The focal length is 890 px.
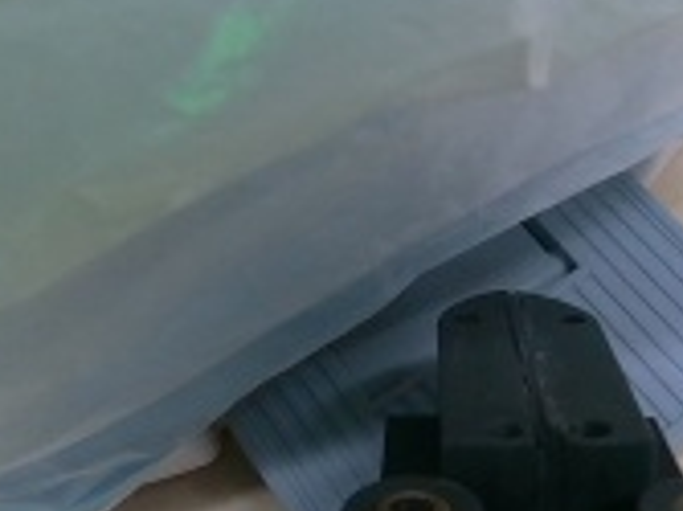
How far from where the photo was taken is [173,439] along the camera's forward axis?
10.3 centimetres

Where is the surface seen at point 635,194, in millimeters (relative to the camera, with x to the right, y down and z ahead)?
(42, -9, 124)

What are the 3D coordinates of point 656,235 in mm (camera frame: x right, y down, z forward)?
(44, -3, 121)

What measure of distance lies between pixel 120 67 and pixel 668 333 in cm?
9.1

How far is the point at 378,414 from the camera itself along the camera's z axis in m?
0.10

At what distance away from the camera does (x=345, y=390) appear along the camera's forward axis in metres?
0.10

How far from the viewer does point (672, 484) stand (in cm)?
7.0

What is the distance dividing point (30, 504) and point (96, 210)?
0.224 ft

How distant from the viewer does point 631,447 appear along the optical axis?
7.1 cm

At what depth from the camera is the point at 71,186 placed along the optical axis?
0.04 meters

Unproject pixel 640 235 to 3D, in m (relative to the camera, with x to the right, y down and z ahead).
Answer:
(0.042, -0.003, 0.121)

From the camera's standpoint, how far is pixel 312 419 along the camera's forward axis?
0.10m

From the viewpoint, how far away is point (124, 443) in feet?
0.33

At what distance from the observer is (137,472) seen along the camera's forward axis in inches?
3.99
